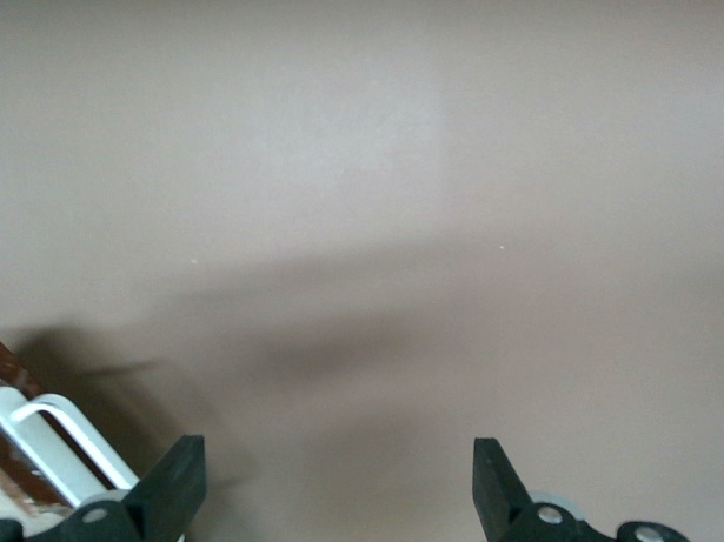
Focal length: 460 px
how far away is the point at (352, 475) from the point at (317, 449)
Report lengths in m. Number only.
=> 0.057
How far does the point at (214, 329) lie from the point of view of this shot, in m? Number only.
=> 0.520
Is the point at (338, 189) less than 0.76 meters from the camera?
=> yes
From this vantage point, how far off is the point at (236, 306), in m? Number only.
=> 0.516
